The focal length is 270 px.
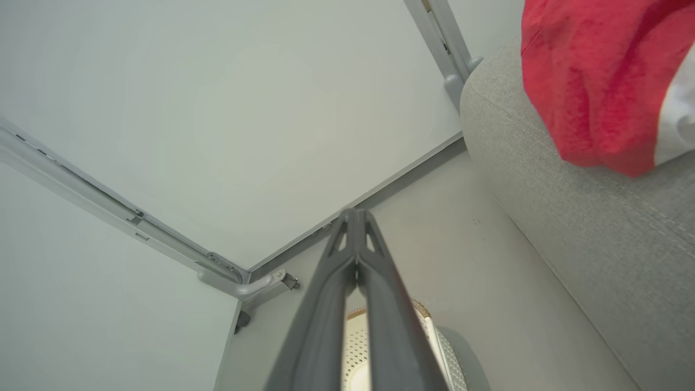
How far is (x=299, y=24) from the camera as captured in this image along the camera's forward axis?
585 mm

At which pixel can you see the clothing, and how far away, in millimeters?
(591, 81), 157 millimeters

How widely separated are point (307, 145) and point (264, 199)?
23.8 centimetres

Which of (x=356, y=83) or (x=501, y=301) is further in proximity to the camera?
(x=356, y=83)

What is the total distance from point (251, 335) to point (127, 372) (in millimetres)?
372

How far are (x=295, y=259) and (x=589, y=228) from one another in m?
0.917

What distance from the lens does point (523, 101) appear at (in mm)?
294

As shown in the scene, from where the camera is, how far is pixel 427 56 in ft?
2.089

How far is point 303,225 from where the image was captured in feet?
3.017

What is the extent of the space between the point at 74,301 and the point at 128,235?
0.210 m

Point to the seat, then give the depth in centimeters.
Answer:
[569,218], 23.2 centimeters

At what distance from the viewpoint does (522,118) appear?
0.947ft

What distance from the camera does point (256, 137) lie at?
2.394 feet

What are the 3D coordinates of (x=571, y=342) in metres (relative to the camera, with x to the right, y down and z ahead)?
(0.341, 0.225, 0.389)

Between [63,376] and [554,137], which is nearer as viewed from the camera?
[554,137]

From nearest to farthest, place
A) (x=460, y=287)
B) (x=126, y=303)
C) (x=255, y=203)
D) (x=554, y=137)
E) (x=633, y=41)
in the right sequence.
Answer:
(x=633, y=41) < (x=554, y=137) < (x=460, y=287) < (x=126, y=303) < (x=255, y=203)

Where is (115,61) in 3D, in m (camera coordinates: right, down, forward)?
(-0.541, -0.312, 0.595)

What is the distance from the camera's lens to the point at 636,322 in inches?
7.63

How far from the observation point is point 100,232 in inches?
26.79

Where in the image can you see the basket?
(434, 336)
